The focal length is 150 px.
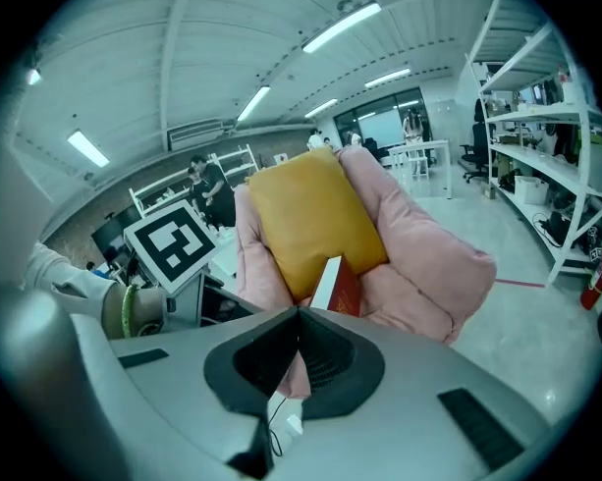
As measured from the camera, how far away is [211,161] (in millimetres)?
2956

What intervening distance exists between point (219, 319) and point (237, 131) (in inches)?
191.72

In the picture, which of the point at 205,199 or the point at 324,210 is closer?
the point at 324,210

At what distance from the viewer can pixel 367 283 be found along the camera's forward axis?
447 mm

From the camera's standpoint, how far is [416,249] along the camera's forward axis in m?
0.323

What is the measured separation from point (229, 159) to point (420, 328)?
439.6 centimetres

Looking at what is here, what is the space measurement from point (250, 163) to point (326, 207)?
3944mm

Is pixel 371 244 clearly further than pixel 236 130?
No

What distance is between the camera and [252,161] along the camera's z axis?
3.566 metres

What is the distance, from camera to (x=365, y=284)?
0.449 metres

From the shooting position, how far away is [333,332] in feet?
0.238

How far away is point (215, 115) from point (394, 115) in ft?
17.190

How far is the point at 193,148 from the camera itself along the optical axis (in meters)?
2.947

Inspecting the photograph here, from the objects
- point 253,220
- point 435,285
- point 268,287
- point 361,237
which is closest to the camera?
point 435,285

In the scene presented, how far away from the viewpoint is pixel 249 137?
3765mm

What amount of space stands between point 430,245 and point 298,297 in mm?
404

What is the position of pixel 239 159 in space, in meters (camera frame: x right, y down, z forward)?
(-1.661, -2.172, 3.497)

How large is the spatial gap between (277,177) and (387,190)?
0.393 meters

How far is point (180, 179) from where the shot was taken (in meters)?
2.730

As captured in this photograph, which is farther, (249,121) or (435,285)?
(249,121)

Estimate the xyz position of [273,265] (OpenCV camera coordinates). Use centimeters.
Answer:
(-9.1, 8.3, 48.0)

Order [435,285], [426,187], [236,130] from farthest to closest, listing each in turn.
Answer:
[236,130], [426,187], [435,285]

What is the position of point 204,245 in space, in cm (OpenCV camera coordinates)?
(-8.6, 0.5, 11.9)
